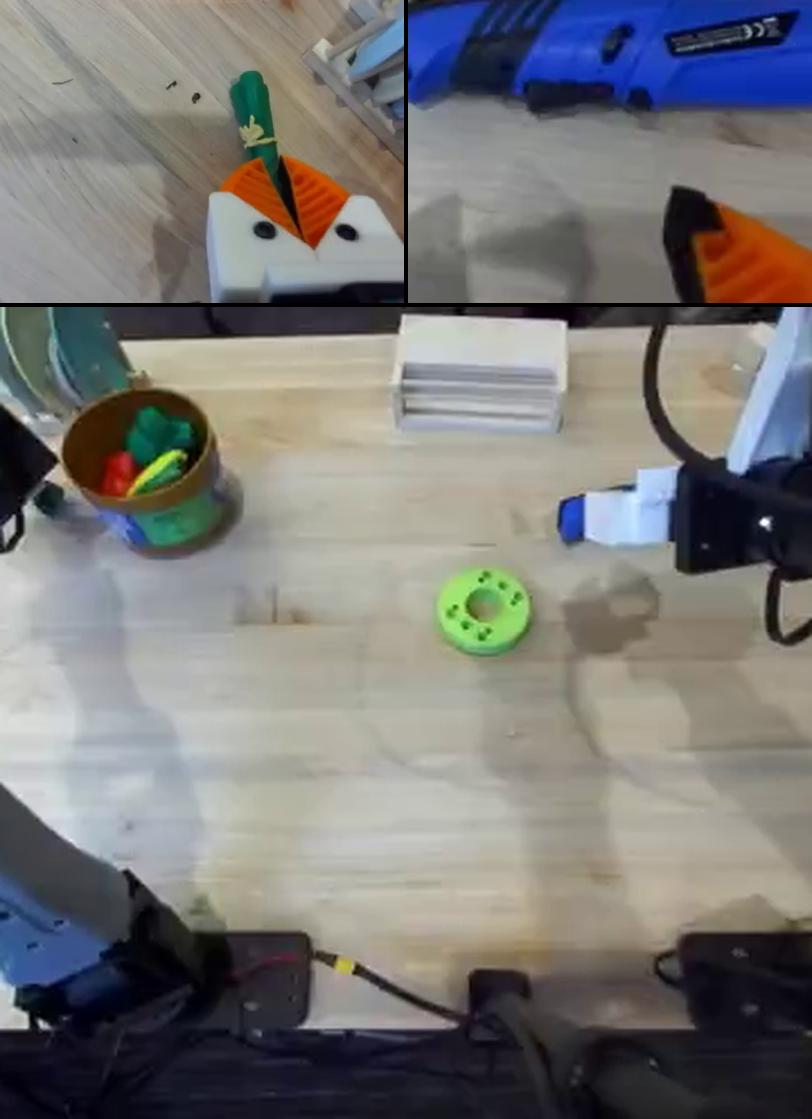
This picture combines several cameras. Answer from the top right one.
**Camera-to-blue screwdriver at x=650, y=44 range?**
roughly 291 mm

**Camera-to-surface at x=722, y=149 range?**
roughly 331 mm

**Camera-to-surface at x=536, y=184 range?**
roughly 320 mm

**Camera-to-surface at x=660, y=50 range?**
roughly 291 mm

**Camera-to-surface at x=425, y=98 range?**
roughly 305 mm

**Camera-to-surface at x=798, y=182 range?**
roughly 332 mm

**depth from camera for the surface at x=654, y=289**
roughly 318 mm

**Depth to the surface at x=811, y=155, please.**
roughly 335 mm

